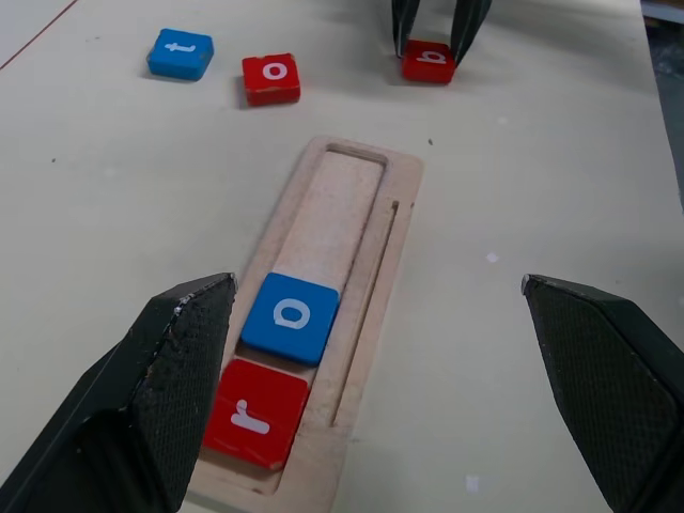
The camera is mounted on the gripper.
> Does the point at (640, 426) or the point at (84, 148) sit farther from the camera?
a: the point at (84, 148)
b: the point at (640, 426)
a
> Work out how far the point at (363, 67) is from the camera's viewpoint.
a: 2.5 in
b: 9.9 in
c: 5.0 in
b
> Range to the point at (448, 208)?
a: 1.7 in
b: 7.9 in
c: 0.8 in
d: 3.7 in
b
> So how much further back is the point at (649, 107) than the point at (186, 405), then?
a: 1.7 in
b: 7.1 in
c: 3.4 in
b
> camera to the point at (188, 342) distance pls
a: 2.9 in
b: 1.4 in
a
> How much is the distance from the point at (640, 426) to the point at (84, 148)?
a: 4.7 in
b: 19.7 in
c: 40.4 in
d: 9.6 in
d
